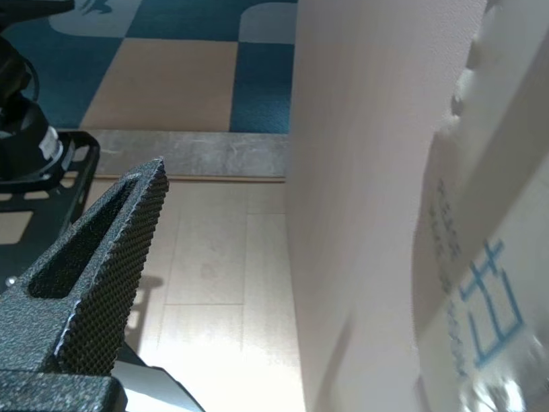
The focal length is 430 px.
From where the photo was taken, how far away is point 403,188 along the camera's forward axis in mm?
302

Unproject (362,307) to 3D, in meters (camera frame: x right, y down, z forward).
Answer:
(0.087, 0.100, 0.425)

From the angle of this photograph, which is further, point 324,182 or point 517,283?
point 324,182

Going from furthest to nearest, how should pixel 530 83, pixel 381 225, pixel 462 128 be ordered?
pixel 381 225, pixel 462 128, pixel 530 83

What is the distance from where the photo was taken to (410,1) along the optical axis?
0.282 metres

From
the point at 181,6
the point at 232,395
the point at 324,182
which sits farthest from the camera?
the point at 181,6

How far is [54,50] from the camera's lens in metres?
2.095

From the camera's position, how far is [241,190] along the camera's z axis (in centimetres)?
141.2

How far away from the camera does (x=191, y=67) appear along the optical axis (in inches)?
77.56

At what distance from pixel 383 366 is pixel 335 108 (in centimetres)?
32.3

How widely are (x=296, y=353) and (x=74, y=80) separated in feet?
5.067

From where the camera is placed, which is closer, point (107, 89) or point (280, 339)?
point (280, 339)

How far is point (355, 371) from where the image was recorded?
466 mm

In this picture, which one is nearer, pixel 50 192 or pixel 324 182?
pixel 50 192

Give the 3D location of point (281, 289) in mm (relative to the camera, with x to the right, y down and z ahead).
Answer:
(19, 222, 1166)

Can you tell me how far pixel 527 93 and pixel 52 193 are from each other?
56.7 centimetres

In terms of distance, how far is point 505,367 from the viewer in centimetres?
10.3

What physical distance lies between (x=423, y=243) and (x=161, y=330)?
103.7 centimetres

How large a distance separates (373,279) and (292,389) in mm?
702

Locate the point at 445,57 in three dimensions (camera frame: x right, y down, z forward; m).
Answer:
(0.094, -0.082, 0.234)

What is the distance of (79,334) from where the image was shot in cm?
7.3

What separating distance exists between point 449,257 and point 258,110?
5.431ft

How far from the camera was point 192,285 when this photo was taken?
1.180 m
